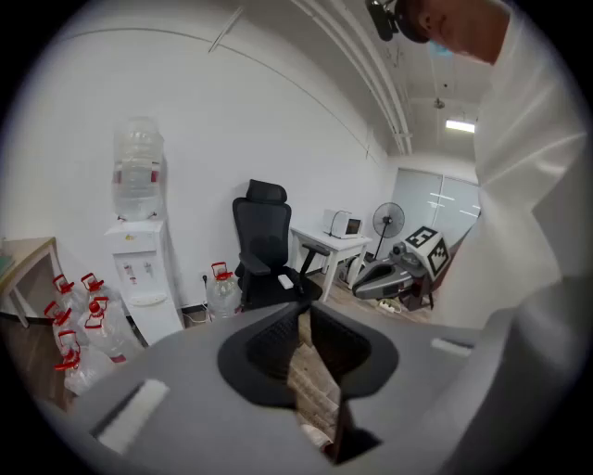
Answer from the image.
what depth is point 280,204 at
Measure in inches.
46.5 inches.
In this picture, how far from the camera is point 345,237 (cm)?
135.6 centimetres.
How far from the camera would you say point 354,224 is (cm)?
141.2 centimetres.
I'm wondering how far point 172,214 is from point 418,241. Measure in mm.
1162 millimetres.
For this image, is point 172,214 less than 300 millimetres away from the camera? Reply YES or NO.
NO.
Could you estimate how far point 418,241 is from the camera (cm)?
20.8 centimetres.
